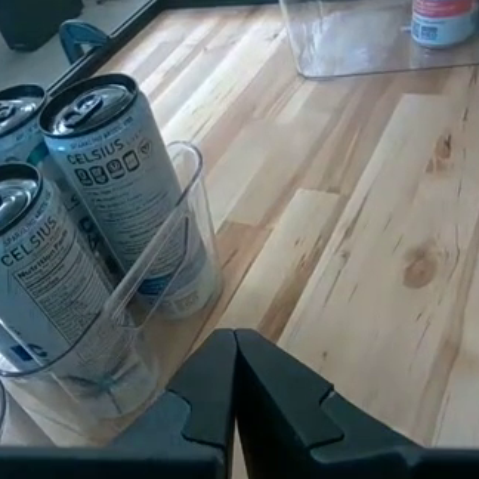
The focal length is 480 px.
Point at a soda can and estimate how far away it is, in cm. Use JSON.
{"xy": [6, 237], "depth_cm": 19.0}
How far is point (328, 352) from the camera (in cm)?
29.0
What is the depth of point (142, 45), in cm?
67.2
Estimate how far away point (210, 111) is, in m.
0.508
